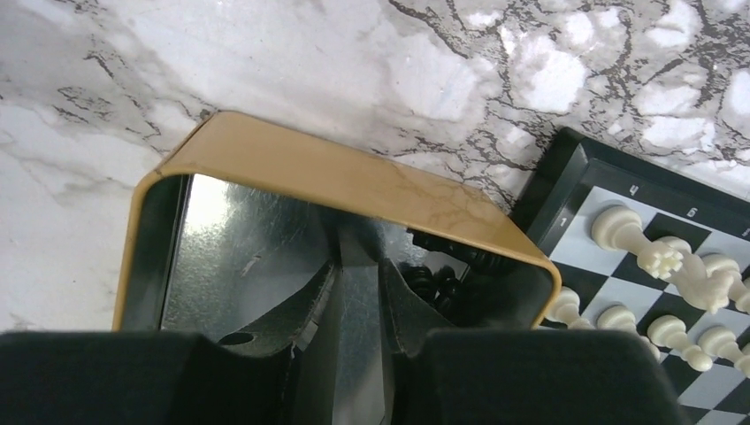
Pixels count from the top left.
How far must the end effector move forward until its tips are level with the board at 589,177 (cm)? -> About 1.5 centimeters.
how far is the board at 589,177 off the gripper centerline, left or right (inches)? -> 3.2 inches right.
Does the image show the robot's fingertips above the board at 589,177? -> No.
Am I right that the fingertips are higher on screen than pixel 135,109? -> No.
